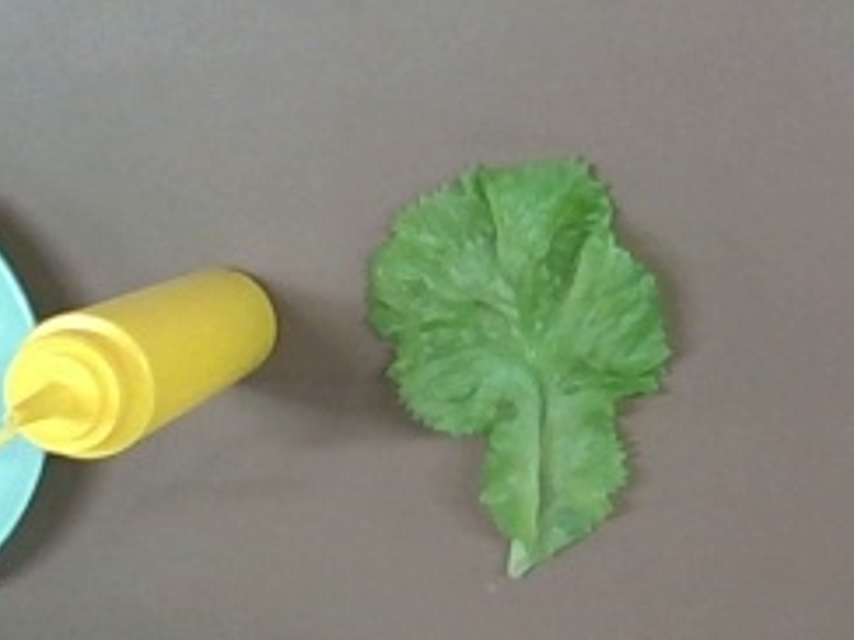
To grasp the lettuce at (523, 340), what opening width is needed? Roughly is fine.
11 cm or so.
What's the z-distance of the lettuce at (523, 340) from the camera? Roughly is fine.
Looks like 54 cm.
